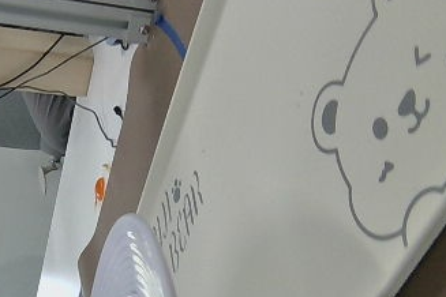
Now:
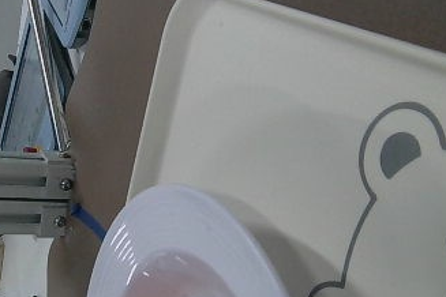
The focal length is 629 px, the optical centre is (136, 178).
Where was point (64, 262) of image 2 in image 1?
[144, 67]
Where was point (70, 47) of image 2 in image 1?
out of view
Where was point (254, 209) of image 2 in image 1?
[293, 22]
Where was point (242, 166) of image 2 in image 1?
out of view
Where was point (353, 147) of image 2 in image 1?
out of view
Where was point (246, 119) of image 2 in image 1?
out of view
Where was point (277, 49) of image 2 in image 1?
out of view
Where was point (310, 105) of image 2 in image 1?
out of view
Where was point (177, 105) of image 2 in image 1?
out of view
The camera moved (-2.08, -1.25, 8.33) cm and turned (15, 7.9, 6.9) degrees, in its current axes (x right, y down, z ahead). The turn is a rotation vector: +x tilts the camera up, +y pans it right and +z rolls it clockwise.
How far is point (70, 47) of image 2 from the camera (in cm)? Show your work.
In image 1: out of view, so can't triangulate
Depth by eye ≈ 79.4 cm
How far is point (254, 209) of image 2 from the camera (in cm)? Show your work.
In image 1: (293, 22)
Lens distortion: small
Without the rotation = (293, 22) rotated by (-15, -7.9, -6.9) degrees = (191, 180)
Parallax in x = 191 - 254 = -63 px
Pixels from centre = 191 - 136 = 55 px
Depth = (focal length × move right - pixels from centre × move ahead) / parallax = (629 × (-2.08) - 55 × 8.33) / (-63) = (-1308.32 - 458.15) / (-63) = -1766.47 / (-63) = 28.0 cm
